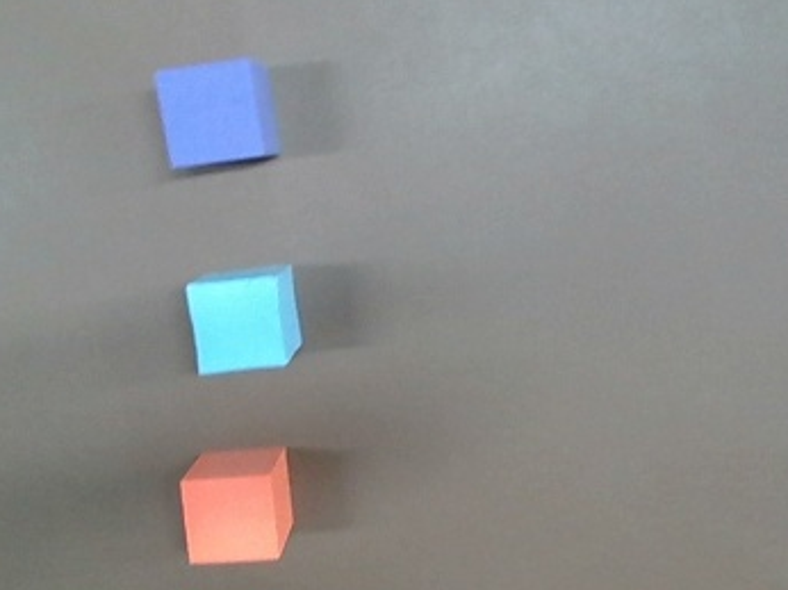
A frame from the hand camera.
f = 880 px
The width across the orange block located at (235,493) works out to 7.3 cm.
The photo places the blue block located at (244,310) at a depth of 56.2 cm.
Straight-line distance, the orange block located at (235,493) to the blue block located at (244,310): 12.5 cm.
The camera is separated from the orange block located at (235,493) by 58.8 cm.
